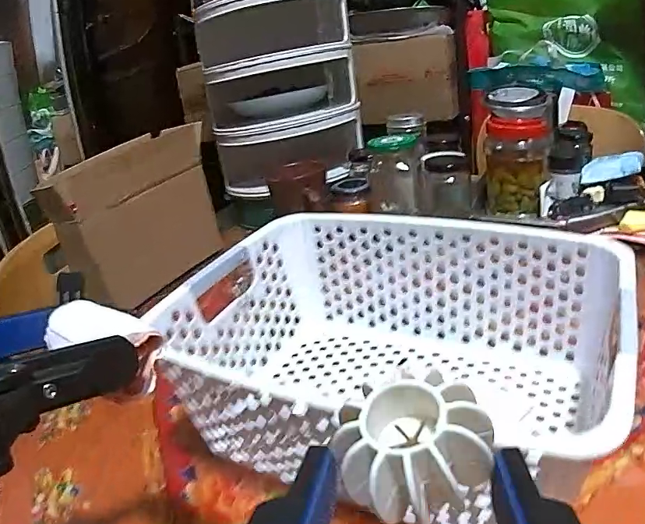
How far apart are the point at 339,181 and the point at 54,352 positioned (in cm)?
61.6

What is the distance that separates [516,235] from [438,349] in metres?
0.128

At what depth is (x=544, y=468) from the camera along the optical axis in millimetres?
172

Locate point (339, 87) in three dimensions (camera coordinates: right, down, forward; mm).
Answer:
(17, -267, 701)

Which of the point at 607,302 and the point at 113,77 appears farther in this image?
the point at 113,77

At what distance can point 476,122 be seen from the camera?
1.061m

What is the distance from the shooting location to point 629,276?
255 mm

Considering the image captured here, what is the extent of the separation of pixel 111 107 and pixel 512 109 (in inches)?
35.97

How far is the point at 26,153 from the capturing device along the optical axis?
130.5 cm

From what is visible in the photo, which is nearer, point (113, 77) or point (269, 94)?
point (269, 94)

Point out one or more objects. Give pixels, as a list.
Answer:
- white perforated basket (613, 298)

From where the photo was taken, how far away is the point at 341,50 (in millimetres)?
681

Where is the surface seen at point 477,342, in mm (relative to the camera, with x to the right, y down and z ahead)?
(133, 68, 391)

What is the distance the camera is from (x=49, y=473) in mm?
371

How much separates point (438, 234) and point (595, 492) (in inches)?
9.16

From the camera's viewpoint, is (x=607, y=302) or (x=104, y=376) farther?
(x=607, y=302)

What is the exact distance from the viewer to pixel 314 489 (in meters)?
0.097

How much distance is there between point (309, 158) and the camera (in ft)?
2.350
